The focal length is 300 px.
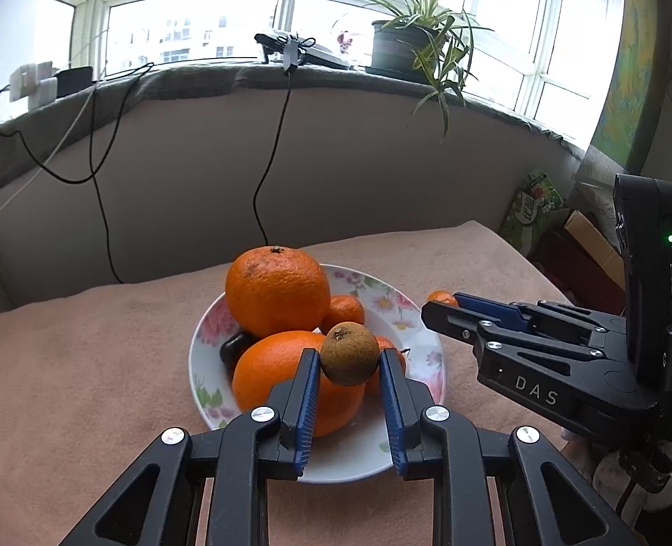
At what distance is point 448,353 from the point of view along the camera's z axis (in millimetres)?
247

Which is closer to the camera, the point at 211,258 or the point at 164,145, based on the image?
the point at 164,145

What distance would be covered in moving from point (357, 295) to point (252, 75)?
0.30 m

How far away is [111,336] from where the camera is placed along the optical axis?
0.678ft

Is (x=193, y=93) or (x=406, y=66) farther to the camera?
(x=406, y=66)

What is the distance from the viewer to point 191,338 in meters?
0.23

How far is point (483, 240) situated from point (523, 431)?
0.41m

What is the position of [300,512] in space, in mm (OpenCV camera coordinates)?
(-23, 142, 136)

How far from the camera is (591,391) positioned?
7.3 centimetres

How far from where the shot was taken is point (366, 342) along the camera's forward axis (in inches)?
4.47

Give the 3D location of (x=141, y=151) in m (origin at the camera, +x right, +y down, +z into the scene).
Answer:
(-0.248, -0.155, 0.299)

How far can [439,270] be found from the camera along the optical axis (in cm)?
34.1

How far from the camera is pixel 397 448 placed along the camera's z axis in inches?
2.71

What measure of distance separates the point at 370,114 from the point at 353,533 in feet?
1.62

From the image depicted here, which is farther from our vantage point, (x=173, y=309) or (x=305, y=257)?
(x=173, y=309)

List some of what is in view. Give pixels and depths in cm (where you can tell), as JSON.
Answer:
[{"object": "flowered white plate", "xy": [419, 341], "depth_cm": 22.0}, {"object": "dark fruit", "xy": [234, 346], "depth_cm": 18.5}, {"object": "potted plant", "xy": [405, 44]}, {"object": "small orange mandarin", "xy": [441, 297], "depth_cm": 19.0}, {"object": "small brown fruit", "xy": [350, 353], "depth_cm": 11.0}]

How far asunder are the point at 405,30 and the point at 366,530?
2.078ft

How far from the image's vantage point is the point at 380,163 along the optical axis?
481mm
